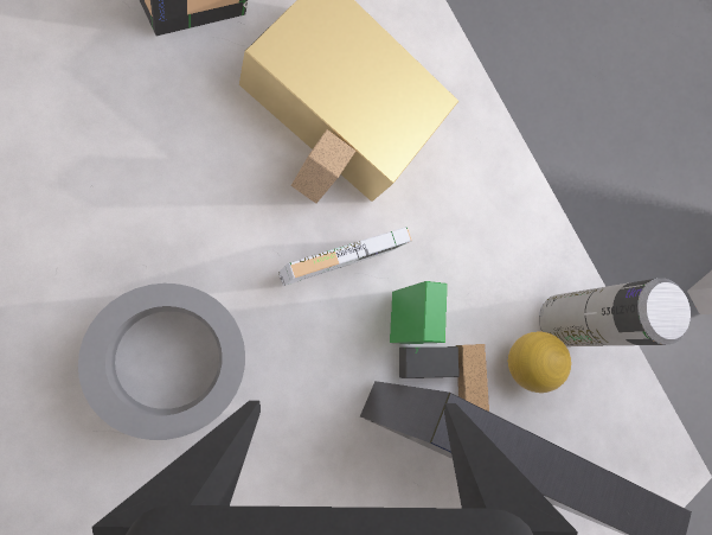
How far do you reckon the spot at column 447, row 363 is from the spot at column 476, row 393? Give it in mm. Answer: 42mm
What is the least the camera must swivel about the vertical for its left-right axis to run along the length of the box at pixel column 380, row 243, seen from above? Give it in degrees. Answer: 20°
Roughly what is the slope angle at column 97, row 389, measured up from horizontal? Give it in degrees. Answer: 0°
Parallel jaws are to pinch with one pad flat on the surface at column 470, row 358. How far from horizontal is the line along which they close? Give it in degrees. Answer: 90°
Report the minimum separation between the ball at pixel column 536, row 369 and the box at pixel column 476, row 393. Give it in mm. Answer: 21mm
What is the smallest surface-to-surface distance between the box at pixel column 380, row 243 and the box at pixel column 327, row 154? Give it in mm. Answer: 48mm
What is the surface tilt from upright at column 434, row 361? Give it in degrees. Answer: 90°
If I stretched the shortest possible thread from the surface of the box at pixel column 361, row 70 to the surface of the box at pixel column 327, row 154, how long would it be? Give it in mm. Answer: 10mm
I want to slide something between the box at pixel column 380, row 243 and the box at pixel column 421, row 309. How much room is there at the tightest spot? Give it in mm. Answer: 35mm
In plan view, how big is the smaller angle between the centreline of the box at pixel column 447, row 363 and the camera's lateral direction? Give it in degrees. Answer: 0°
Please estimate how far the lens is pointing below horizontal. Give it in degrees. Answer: 71°
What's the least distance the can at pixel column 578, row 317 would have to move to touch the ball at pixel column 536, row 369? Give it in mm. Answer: 7mm
